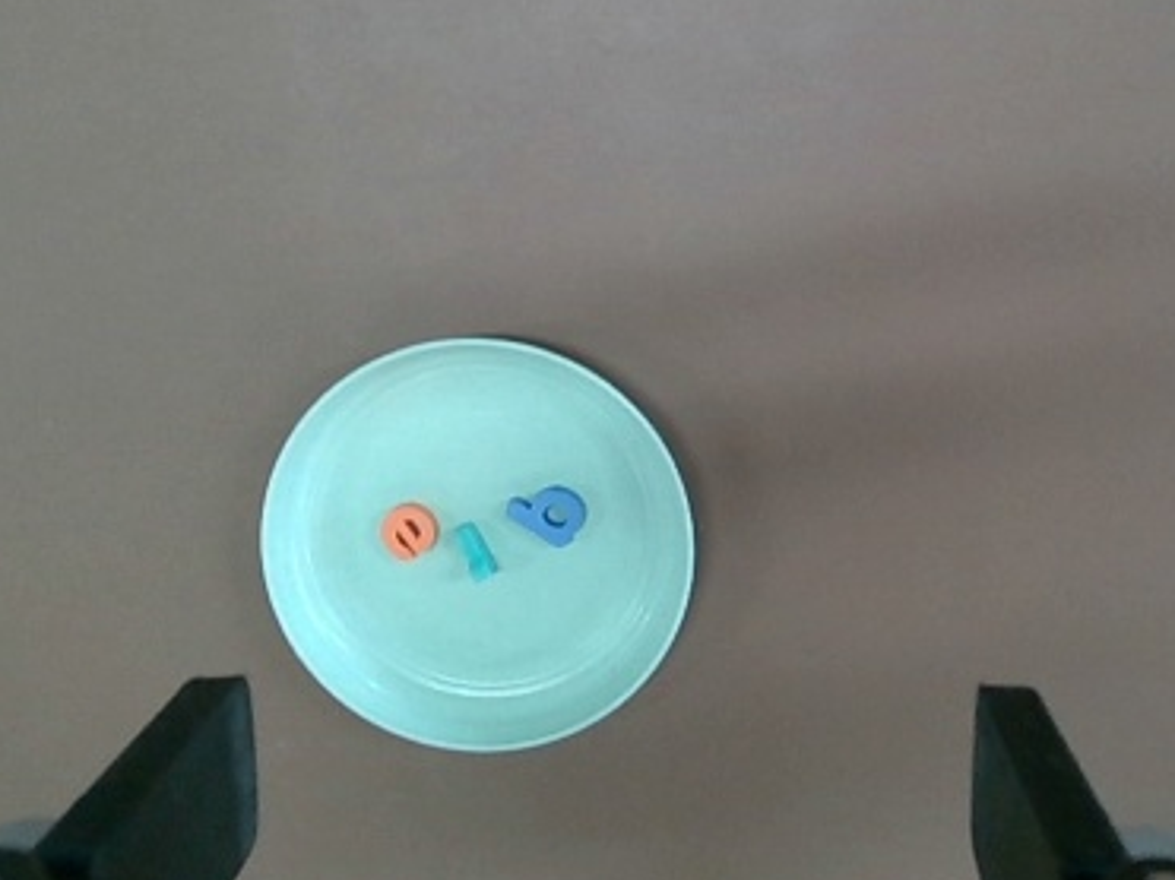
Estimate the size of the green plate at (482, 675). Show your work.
Real span ≈ 19.9 cm
Edges: (261, 546), (695, 546)
Span in pixels = 695 - 261 = 434 px
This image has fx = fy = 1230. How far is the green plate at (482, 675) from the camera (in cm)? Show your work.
Distance = focal length · real span / span in pixels = 1230 · 19.9 / 434 = 56.4 cm
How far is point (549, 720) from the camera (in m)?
0.578
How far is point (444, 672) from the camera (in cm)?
58.8
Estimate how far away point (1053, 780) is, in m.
0.123
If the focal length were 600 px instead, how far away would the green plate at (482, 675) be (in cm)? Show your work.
Distance = focal length · real span / span in pixels = 600 · 19.9 / 434 = 27.5 cm
